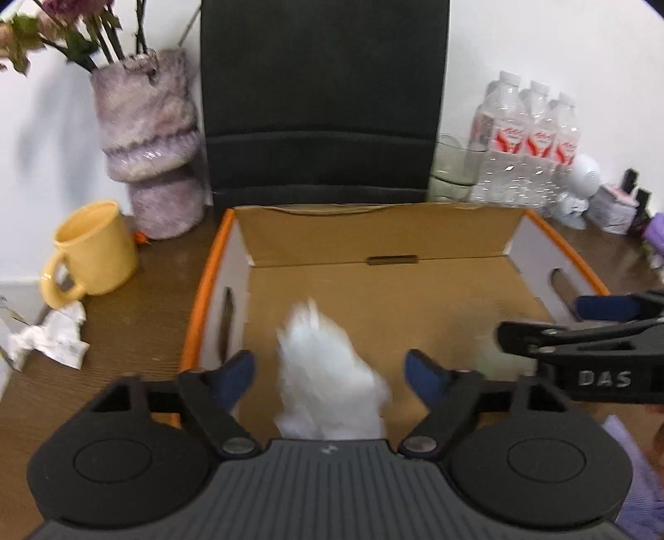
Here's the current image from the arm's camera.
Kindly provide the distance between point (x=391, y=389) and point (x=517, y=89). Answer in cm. 43.7
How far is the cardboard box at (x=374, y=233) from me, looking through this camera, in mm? 312
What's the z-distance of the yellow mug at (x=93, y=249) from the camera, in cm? 26.0
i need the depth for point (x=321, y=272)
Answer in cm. 32.2
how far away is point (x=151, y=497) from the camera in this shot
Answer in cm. 3.8
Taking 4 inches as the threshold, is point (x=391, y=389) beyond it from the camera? Yes
